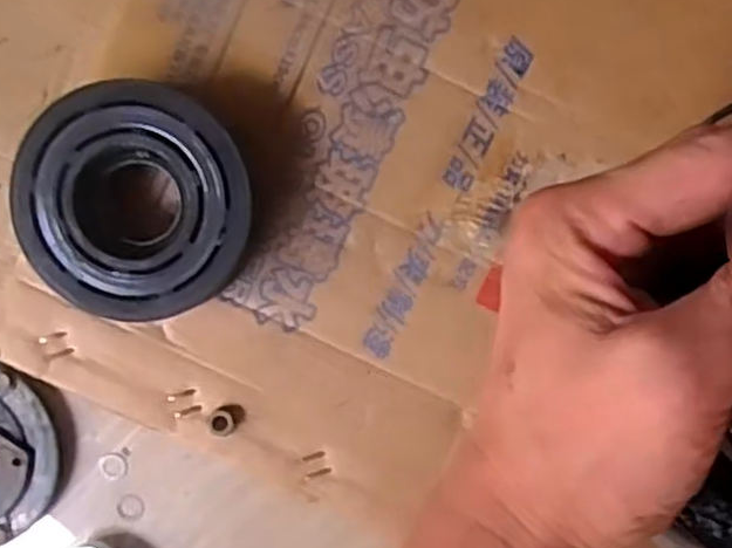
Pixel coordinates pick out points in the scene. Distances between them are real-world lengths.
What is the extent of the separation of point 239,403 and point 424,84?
0.176 metres

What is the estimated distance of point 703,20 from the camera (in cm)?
37.7

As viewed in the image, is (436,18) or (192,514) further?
(192,514)

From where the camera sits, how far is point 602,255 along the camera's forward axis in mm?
194

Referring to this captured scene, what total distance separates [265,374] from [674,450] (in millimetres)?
261

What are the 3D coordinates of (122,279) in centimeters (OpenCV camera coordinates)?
(-10.6, 0.3, 37.0)

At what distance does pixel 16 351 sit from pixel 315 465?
0.155m

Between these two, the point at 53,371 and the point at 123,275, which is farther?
the point at 53,371

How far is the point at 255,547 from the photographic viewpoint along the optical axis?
0.437 meters

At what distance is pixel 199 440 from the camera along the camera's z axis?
1.342ft

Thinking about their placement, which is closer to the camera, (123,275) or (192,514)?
(123,275)

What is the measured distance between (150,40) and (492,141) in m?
0.165

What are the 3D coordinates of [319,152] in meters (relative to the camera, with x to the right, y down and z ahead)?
(-0.021, -0.057, 0.395)

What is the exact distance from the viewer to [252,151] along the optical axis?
1.305ft

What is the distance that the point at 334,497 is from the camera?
0.408 metres

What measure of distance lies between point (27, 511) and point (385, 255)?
0.730 ft

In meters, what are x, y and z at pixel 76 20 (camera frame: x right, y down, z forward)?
(-0.133, -0.117, 0.400)

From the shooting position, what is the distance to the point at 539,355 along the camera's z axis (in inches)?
7.55

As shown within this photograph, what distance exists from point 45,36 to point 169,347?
0.512 feet

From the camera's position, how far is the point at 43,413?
422 millimetres

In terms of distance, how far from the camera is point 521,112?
38.5 centimetres
